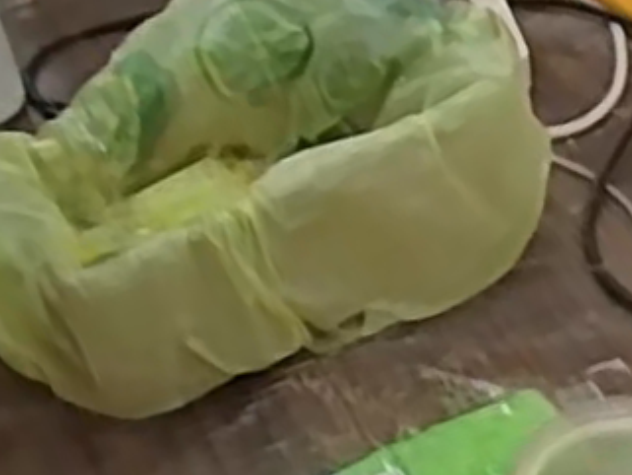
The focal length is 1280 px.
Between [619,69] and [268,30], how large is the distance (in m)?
0.27

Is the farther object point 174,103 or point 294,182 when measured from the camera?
point 174,103

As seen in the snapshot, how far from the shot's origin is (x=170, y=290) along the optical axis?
0.64 meters

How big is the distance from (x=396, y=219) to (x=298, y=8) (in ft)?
0.55

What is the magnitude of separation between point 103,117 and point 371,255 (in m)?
0.18

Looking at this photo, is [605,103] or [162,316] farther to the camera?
[605,103]

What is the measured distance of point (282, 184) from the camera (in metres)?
0.66

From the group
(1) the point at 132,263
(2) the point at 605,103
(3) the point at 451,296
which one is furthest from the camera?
(2) the point at 605,103

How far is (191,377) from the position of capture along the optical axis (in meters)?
0.67

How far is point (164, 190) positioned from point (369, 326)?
136mm

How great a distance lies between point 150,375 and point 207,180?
0.403 ft

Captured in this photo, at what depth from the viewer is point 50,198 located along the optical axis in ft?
2.30

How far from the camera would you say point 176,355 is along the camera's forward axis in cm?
65.9

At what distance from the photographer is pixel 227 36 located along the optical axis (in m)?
0.75

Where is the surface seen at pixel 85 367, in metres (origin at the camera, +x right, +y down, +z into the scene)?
(-0.115, 0.065, 0.645)

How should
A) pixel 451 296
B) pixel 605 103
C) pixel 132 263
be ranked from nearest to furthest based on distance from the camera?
pixel 132 263, pixel 451 296, pixel 605 103

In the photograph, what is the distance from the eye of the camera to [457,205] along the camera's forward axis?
695mm

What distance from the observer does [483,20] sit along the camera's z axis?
73.0 centimetres

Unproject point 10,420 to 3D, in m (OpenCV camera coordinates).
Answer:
(-0.167, 0.100, 0.704)

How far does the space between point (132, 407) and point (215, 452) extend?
0.05 meters

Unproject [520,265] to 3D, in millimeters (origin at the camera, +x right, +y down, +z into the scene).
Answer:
(119, 16, 741)

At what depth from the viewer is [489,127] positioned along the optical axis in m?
0.69

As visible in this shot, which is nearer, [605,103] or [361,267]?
[361,267]
